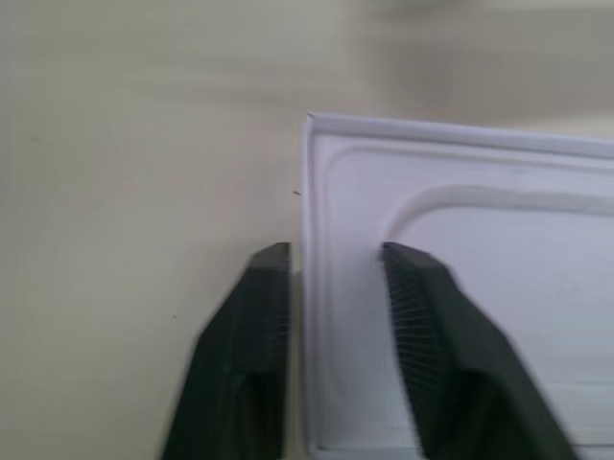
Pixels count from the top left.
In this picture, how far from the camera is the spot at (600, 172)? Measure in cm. about 11.9 centimetres
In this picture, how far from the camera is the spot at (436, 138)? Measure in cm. about 11.6 centimetres
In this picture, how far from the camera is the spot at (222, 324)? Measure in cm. about 6.9 centimetres
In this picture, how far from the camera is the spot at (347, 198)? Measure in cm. about 10.6 centimetres
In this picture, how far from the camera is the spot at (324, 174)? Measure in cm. about 10.7 centimetres
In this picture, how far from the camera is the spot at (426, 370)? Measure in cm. about 6.7 centimetres
